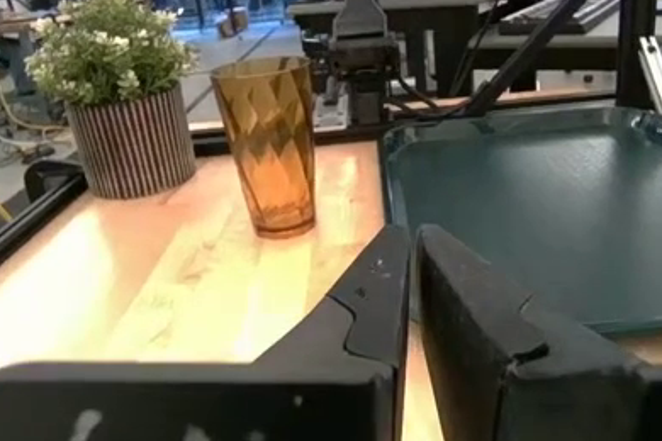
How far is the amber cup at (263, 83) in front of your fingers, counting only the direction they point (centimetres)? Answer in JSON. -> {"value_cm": 36.3}
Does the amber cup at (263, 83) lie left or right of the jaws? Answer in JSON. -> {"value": "left"}
